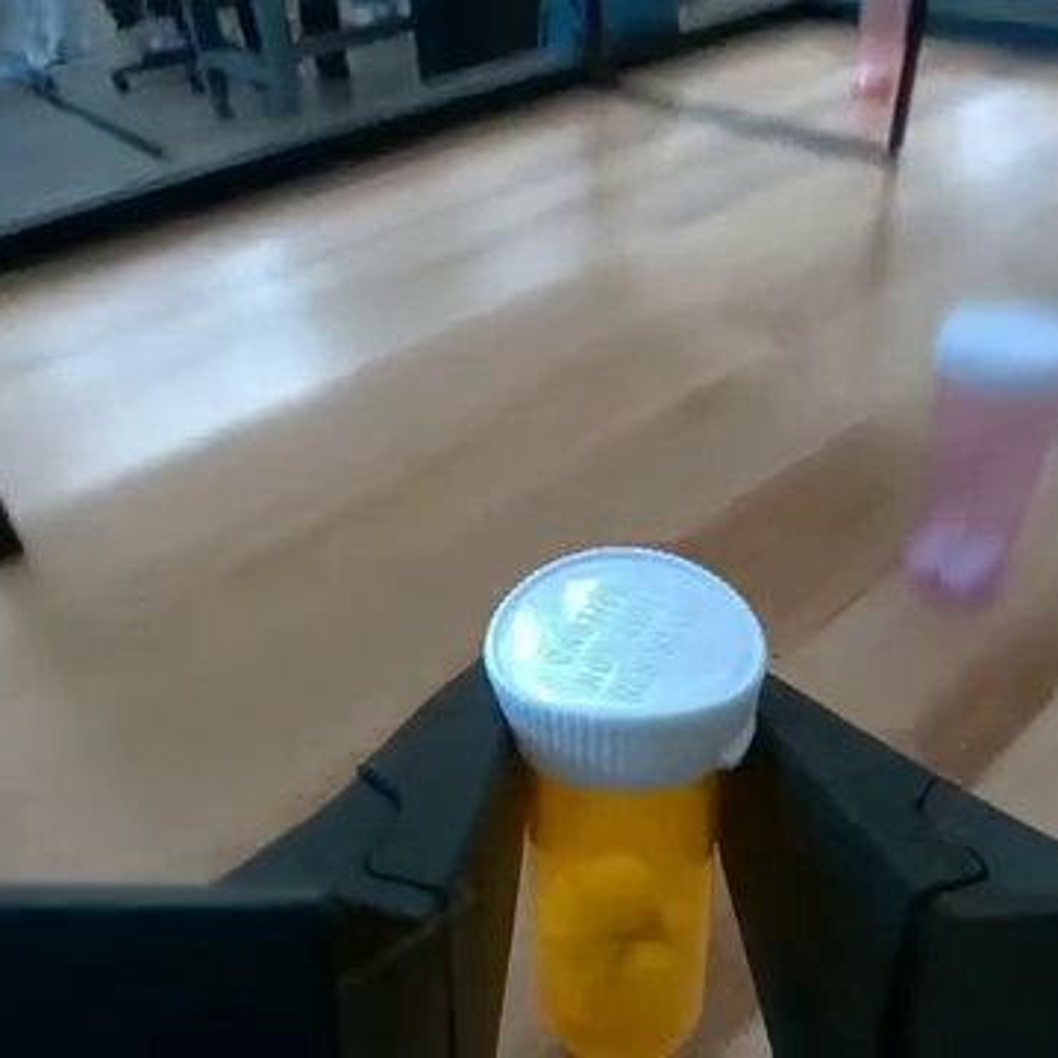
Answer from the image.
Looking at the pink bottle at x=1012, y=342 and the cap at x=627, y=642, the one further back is the pink bottle.
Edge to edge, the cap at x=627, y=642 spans 25 mm.
